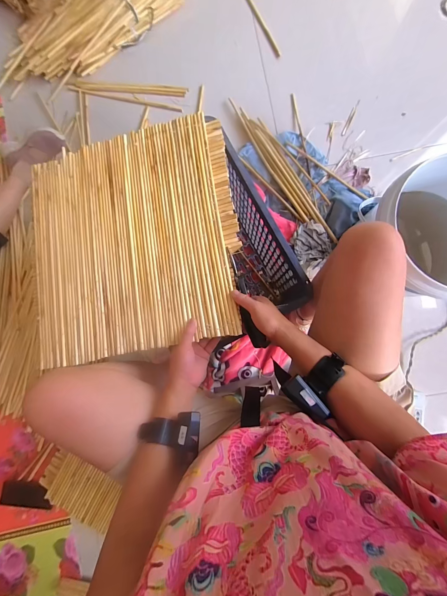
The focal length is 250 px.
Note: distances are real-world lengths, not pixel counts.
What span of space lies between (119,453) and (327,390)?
33.6 centimetres

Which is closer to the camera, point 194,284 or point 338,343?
point 338,343

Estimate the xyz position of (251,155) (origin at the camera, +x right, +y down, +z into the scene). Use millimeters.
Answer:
(98, -495, 865)

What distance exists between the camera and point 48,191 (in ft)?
1.916

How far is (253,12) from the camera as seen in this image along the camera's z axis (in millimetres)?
922

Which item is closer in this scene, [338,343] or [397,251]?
[397,251]

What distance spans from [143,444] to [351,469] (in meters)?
0.293

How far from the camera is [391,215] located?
0.502 metres

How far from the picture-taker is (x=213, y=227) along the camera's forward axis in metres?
0.498

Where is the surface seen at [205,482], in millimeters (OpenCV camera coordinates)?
(-21, 216, 291)

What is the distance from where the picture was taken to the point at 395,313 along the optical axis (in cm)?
37.4

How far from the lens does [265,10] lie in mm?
1066

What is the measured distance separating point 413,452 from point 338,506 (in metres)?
0.110

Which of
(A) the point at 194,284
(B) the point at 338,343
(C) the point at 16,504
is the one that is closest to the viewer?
(B) the point at 338,343

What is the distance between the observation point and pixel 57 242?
1.840 feet

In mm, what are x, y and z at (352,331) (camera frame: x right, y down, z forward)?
(196, 51, 379)

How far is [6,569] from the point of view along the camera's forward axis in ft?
2.564

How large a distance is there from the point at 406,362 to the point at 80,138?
137.1 centimetres

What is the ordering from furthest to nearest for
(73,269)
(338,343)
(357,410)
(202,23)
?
1. (202,23)
2. (73,269)
3. (338,343)
4. (357,410)

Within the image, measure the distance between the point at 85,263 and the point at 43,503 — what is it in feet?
2.618

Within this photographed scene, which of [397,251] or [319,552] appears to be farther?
[397,251]

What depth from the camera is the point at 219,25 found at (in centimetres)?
93.2

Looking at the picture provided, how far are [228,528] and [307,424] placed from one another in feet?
0.482
